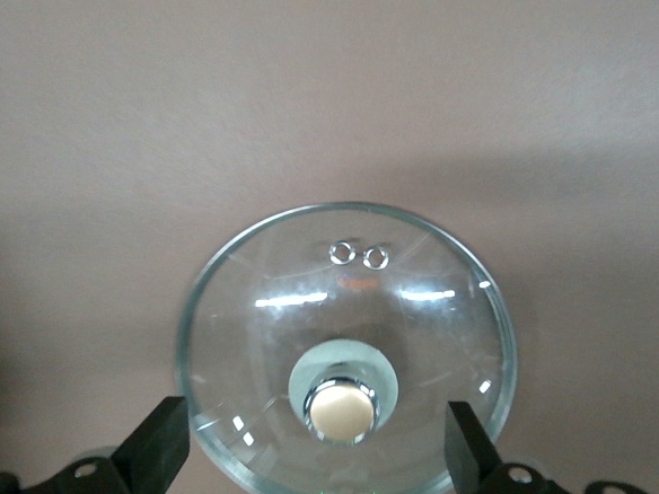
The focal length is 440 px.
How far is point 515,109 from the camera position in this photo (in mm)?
272

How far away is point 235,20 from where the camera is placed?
0.271 metres

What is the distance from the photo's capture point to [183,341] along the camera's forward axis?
0.309 m

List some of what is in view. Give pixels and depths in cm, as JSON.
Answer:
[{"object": "brass knob", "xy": [342, 409], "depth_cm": 25.3}]

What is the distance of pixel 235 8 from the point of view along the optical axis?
270 mm

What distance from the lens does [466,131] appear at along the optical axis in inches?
10.86

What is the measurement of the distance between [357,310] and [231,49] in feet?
0.608

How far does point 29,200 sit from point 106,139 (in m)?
0.068

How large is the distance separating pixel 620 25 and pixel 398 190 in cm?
16.5

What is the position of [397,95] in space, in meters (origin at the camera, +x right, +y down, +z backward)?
(0.043, -0.095, -0.274)

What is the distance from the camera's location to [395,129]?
0.911 feet

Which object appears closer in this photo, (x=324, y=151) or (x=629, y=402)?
(x=324, y=151)

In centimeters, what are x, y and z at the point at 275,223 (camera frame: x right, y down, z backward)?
(-3.5, -1.5, -29.1)

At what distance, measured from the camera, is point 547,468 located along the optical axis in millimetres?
315

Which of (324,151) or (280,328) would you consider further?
(280,328)

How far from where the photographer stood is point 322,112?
27.8 centimetres

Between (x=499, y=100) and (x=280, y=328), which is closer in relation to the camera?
(x=499, y=100)

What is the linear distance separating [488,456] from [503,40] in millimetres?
246
